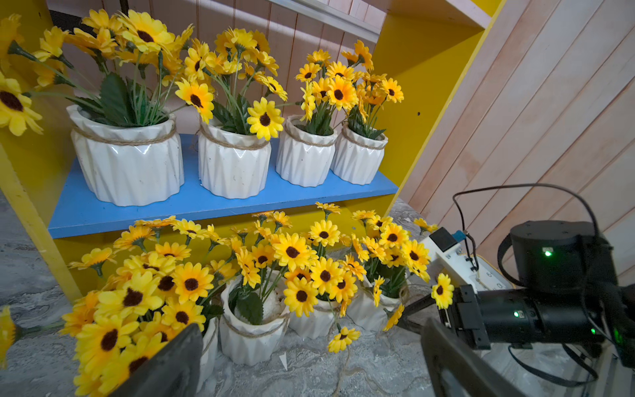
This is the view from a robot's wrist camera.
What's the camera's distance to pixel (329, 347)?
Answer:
220 millimeters
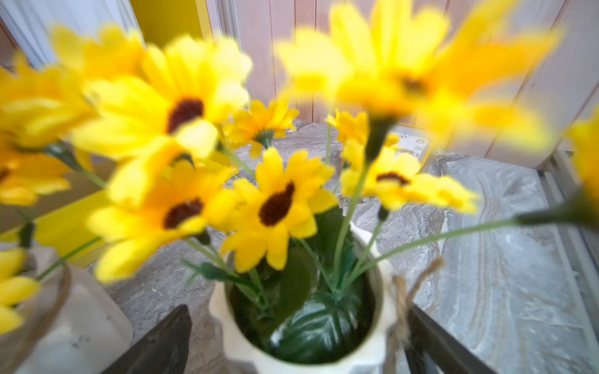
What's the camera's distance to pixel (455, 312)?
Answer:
162 millimeters
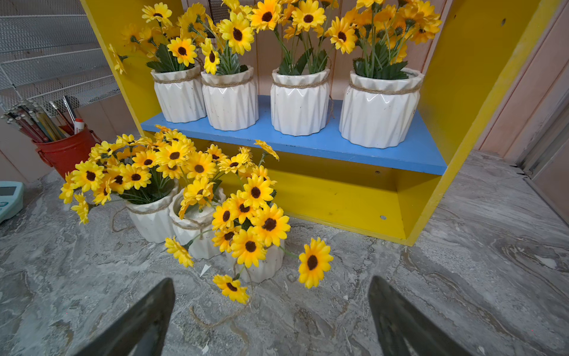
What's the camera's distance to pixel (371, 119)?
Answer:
260 millimeters
